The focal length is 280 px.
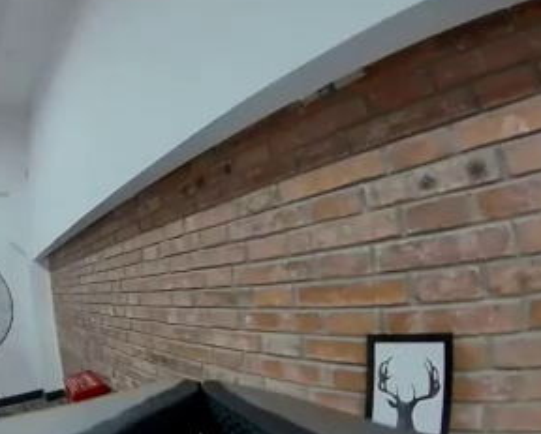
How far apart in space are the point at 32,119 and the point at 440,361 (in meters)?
3.560

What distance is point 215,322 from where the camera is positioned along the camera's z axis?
2.555ft

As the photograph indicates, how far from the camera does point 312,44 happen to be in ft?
1.502

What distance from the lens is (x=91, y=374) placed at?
4.401 ft

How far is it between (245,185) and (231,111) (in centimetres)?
20.5

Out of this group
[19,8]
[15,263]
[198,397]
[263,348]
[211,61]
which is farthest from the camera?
[15,263]

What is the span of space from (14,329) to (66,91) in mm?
2343

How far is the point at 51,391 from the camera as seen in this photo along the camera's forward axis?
1978 millimetres

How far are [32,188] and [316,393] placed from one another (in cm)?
291.9

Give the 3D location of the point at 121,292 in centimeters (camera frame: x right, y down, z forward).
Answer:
(-68.8, 35.1, 116.4)

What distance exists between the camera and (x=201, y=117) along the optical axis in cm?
62.2

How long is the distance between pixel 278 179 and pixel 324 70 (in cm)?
25.9

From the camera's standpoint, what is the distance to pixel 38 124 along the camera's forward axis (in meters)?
2.007

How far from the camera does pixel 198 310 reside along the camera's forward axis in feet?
2.704

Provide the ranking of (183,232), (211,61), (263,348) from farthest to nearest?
(183,232)
(263,348)
(211,61)

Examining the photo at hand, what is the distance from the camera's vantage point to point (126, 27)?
34.99 inches

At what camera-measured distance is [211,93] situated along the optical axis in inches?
23.70

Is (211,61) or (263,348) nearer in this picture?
(211,61)

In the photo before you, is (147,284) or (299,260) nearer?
(299,260)

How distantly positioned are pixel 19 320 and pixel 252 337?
2803 mm

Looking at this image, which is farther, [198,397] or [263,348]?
[263,348]

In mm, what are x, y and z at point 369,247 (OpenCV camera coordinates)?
(189, 55, 543)

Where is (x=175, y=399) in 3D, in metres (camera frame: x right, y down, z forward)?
(-0.031, 0.064, 0.083)
